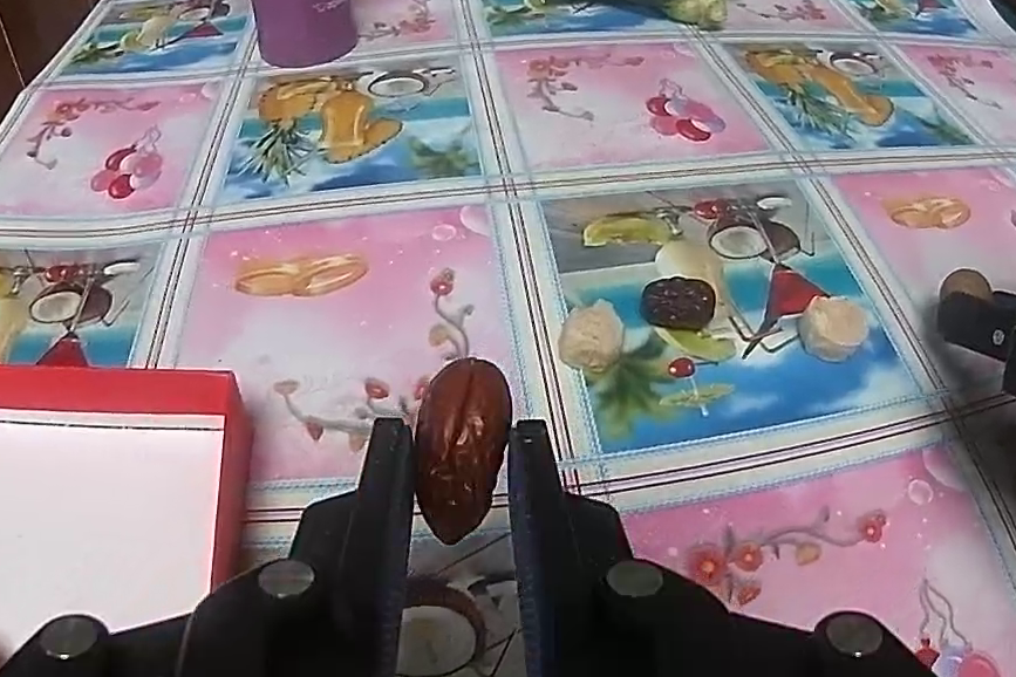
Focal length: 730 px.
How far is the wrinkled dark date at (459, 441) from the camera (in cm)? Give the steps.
True span ≈ 3.3 cm
Edges: (440, 539), (476, 359)
Apparent span = √((476 − 440)² + (539 − 359)²) = 184 px
Depth = focal length × true span / apparent span = 730 × 3.3 / 184 = 13.1 cm
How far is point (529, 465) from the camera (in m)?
0.106
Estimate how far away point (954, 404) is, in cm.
21.8
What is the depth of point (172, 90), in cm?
41.5
